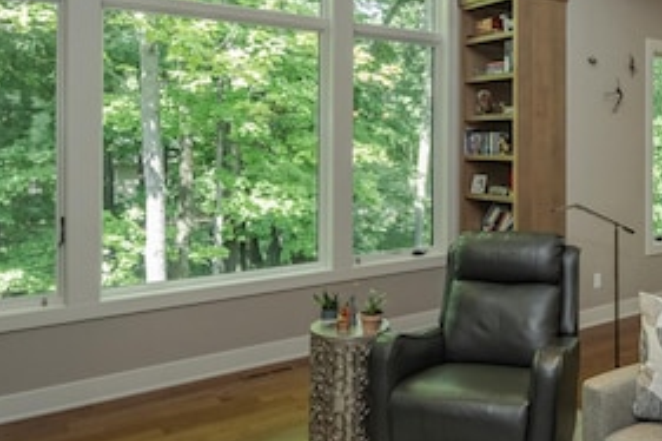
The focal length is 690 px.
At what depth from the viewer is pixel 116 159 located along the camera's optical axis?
4.12m

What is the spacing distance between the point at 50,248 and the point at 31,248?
8 cm

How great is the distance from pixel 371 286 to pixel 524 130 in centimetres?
149

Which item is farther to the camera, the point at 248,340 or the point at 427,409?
the point at 248,340

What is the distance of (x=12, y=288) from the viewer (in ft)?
13.1

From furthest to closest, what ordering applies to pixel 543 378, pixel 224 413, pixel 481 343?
1. pixel 224 413
2. pixel 481 343
3. pixel 543 378

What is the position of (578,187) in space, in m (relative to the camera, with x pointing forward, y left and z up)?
(4.90, -1.85, 0.24)

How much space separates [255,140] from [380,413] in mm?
2148

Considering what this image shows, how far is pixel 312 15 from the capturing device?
4453mm

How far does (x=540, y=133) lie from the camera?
4.65 meters

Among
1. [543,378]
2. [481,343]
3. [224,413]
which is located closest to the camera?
[543,378]

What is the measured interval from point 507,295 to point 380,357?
2.22 feet

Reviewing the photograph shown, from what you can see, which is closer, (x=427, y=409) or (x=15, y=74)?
(x=427, y=409)

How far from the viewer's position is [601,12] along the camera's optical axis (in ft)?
15.9

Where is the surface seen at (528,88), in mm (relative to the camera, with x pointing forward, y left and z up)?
(4571, -1384, 917)

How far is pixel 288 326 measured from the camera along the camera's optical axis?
15.0 feet

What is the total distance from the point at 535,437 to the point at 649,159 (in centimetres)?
356

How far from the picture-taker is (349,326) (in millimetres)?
3155

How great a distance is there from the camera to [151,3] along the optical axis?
13.2 feet

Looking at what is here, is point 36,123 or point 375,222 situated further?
point 375,222

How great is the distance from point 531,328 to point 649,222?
9.55 ft

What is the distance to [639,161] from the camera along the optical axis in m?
5.21

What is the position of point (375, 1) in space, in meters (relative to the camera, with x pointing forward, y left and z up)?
(4.69, -0.32, 1.53)
